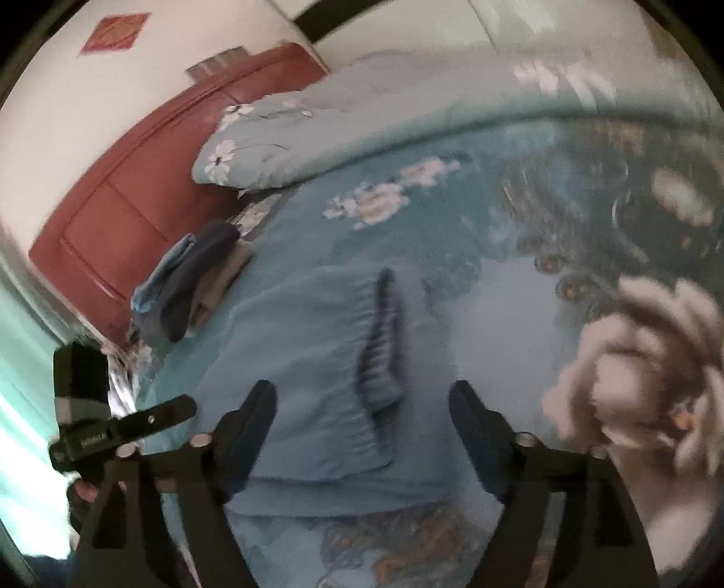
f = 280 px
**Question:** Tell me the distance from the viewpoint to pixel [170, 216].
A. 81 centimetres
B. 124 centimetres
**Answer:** A

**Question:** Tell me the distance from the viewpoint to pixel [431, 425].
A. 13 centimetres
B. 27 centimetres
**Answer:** A

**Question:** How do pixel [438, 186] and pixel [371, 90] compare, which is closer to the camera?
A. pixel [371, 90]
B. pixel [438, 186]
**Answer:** B

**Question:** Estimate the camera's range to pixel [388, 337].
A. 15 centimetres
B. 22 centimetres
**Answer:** A

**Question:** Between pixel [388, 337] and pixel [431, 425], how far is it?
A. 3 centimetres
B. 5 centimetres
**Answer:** B

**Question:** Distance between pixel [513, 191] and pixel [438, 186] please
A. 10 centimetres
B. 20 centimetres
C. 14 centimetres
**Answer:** A

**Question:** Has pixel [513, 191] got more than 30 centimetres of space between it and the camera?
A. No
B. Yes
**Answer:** A

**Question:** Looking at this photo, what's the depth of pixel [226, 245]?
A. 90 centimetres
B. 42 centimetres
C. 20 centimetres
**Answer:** B

